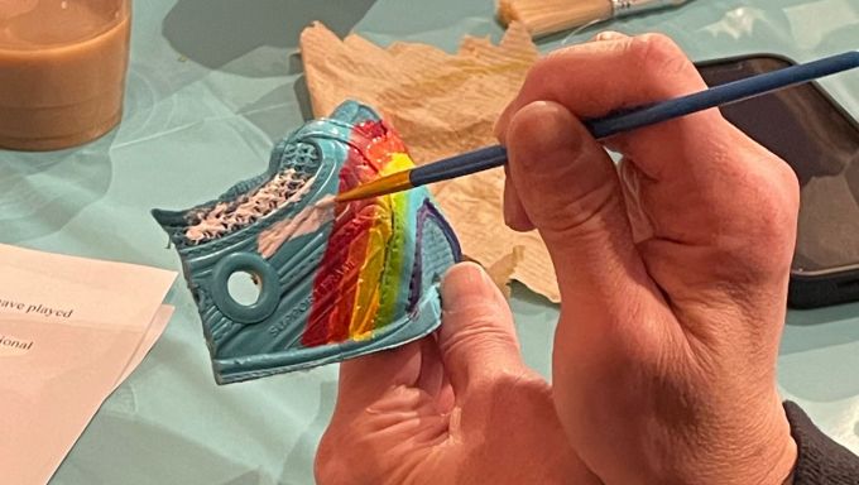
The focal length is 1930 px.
distance camera the crumpled paper towel
Tell me briefly.
Answer:
It's 29.5 inches away.
is the surface at column 24, row 336 behind the ceramic sneaker ornament depth-wise
Write 1 for yes and 0 for no.
Answer:
1
Camera-to-surface at column 819, row 331 range? Tell me briefly.
Answer:
Close to 27.0 inches.
What's the camera depth reading for the surface at column 365, row 273? Tell me briefly.
Answer:
Around 21.5 inches.
how far the crumpled paper towel at column 442, row 126 from the ceramic sneaker ornament at column 315, row 253
Tell me briefly.
Answer:
About 8.7 inches apart.
Looking at this photo, what's the depth of the surface at column 608, row 369? Tell me briefly.
Answer:
That's 18.2 inches.
